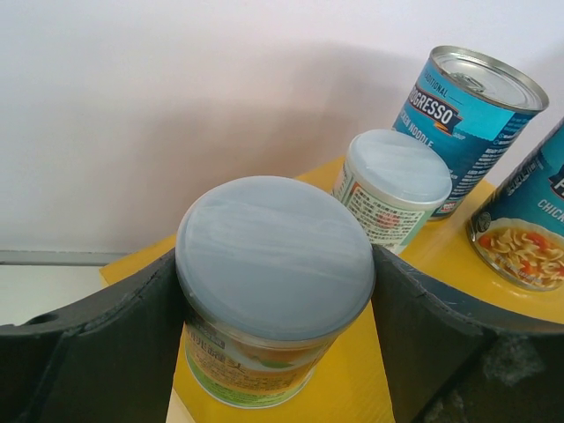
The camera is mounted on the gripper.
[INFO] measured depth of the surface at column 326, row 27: 0.361m
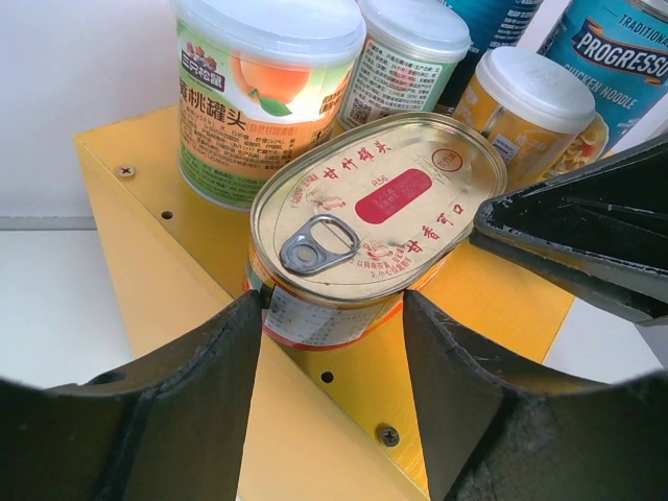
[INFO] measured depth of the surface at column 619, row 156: 0.157m
